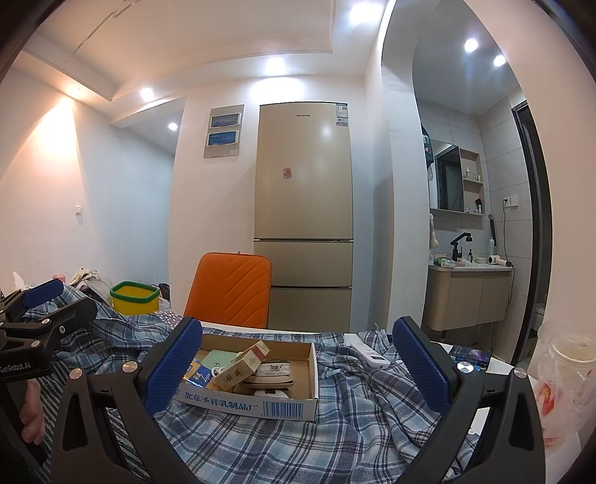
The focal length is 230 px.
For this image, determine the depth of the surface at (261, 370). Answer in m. 0.28 metres
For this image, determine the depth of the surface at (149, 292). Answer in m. 0.54 metres
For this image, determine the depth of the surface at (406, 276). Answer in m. 1.23 metres
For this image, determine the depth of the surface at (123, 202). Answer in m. 2.36 metres
